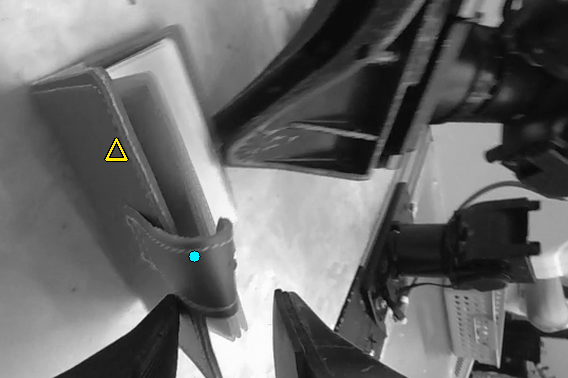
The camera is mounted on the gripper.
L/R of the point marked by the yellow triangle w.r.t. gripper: left
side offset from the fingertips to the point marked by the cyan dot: left: 1.1 cm
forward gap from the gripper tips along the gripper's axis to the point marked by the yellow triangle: 4.1 cm
